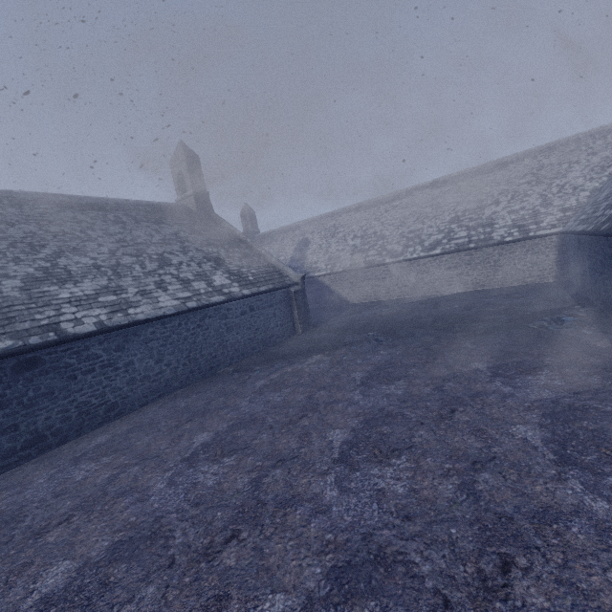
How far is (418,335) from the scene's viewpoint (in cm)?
1249

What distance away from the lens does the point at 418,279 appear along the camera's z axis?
22656mm

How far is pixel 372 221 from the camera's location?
2784 cm

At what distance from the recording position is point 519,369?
25.1 feet

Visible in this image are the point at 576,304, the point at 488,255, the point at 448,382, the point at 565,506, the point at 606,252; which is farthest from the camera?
the point at 488,255

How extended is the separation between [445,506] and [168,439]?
6.34 m

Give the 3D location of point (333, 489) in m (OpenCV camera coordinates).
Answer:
(0.43, 2.87, 4.79)

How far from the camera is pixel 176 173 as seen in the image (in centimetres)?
1992

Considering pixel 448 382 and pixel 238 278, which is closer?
pixel 448 382

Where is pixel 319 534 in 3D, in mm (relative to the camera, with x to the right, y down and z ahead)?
(182, 3002, 4027)

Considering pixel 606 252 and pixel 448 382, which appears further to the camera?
pixel 606 252

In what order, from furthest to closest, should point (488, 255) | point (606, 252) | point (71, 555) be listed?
1. point (488, 255)
2. point (606, 252)
3. point (71, 555)

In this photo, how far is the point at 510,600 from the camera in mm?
2902

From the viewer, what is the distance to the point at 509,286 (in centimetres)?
1961

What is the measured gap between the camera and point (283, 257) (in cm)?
3198

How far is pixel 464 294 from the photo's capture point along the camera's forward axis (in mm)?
20016

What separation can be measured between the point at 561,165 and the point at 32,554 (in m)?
29.4

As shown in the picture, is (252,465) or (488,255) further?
(488,255)

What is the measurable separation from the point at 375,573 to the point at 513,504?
2005 millimetres

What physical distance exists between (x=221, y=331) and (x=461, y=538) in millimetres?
11213

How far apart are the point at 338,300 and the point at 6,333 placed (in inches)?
850

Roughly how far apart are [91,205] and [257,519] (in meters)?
16.4

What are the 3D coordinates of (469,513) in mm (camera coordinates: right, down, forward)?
(2096, 2645, 3910)
